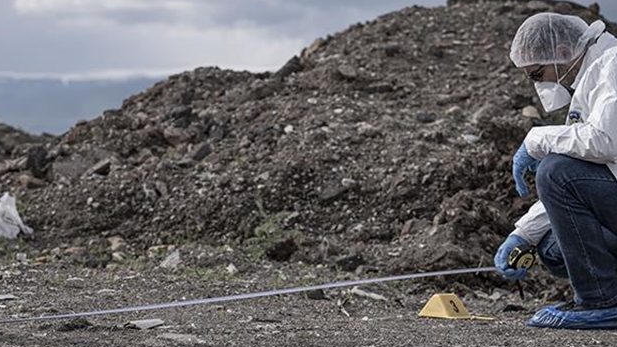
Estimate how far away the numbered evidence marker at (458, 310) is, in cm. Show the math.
Edges: (418, 315), (493, 318)
Real size across the line of sight ≈ 34.0 cm
Size in the image = √((493 - 418)² + (318 - 315)²) = 75 px
Focal length ≈ 1380 px
Distance = focal length · real size / size in the image = 1380 · 34.0 / 75 = 625.6 cm
